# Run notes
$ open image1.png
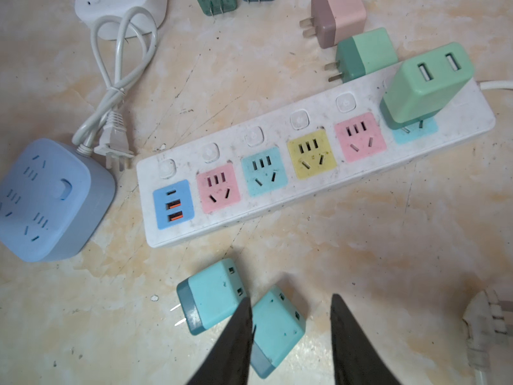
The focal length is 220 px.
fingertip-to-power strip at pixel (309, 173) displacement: Right 2 cm; up 2 cm; forward 10 cm.
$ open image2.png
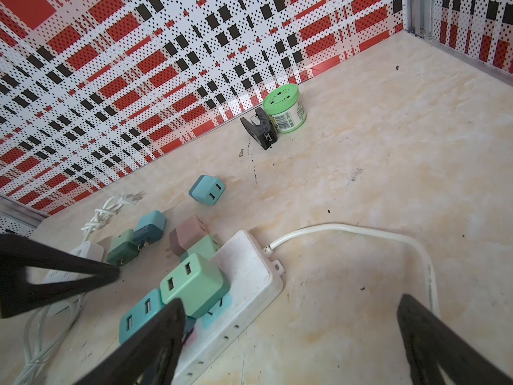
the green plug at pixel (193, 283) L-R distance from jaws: Left 8 cm.
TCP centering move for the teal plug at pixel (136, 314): Left 13 cm; down 8 cm.
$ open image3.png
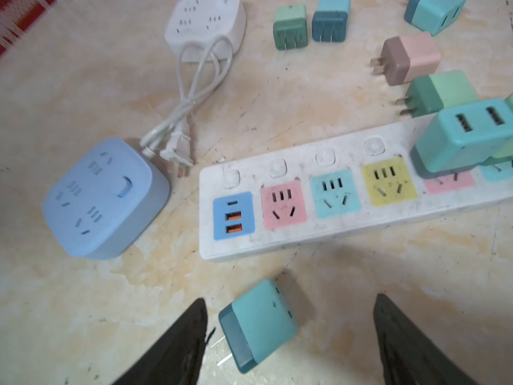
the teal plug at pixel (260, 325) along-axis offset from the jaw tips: 3 cm.
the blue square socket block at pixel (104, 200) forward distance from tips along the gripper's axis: 12 cm.
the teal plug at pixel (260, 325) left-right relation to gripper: Left.
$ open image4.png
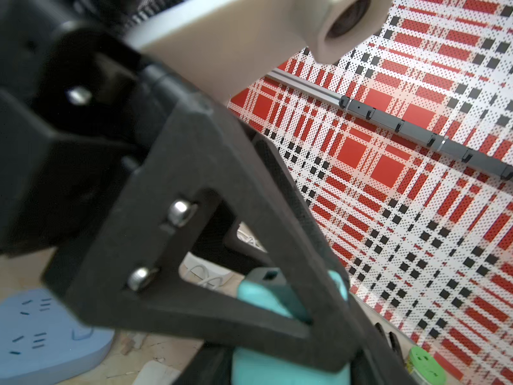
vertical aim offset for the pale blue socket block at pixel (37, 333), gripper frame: Down 13 cm.
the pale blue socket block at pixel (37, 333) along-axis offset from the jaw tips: 7 cm.
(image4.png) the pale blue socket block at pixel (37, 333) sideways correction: Left 25 cm.
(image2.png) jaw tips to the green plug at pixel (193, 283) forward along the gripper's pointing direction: 7 cm.
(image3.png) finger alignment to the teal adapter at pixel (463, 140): Right 10 cm; up 5 cm.
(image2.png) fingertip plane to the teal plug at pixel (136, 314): 6 cm.
